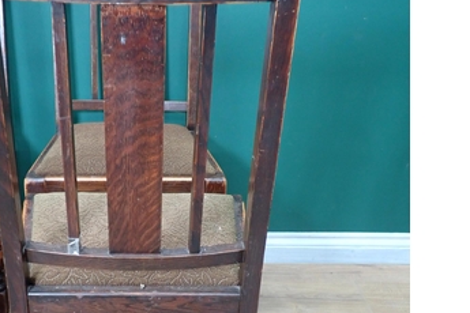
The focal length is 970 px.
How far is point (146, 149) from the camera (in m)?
1.372
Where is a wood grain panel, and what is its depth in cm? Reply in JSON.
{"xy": [134, 123], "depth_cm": 134.8}
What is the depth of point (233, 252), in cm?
150.3
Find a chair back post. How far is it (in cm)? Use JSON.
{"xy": [7, 215], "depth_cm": 146.2}
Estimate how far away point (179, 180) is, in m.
2.016
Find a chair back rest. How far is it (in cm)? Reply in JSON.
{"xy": [138, 104], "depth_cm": 133.2}
